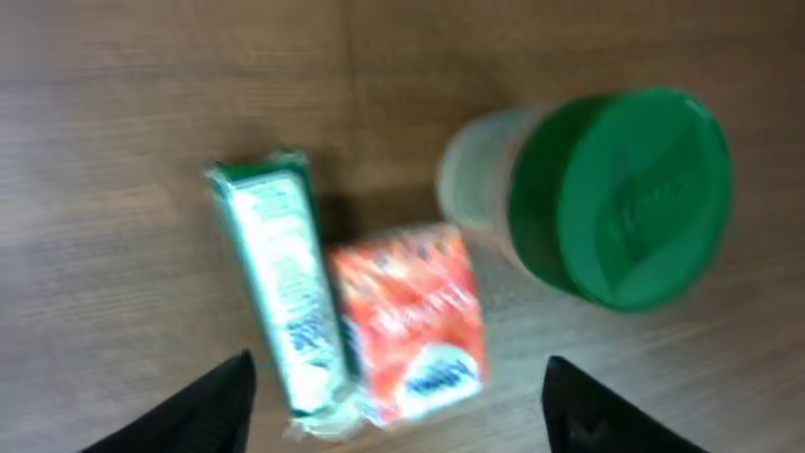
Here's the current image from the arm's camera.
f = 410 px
[INFO] the small red rectangular plastic-wrapped packet depth value: 15 cm
